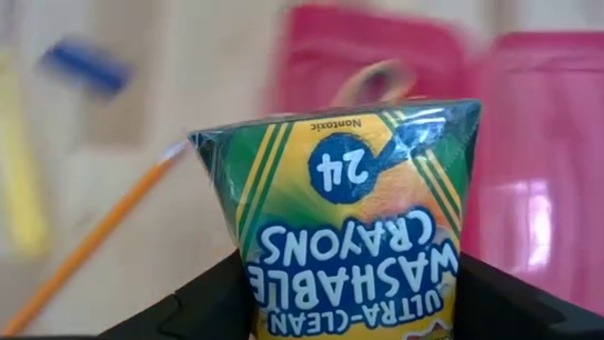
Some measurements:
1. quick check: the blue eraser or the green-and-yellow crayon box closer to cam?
green-and-yellow crayon box
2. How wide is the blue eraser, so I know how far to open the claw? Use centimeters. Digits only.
2.6
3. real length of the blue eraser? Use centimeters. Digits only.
5.5
